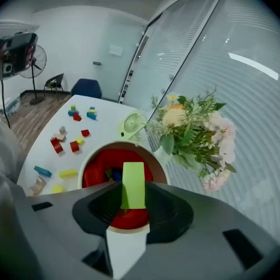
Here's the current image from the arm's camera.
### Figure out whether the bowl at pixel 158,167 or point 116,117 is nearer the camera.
bowl at pixel 158,167

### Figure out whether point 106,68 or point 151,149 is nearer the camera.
point 151,149

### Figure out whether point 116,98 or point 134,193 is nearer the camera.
point 134,193

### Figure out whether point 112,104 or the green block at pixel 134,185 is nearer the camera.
green block at pixel 134,185

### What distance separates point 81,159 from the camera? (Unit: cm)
27.7

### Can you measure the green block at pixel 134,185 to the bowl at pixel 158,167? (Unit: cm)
10.7

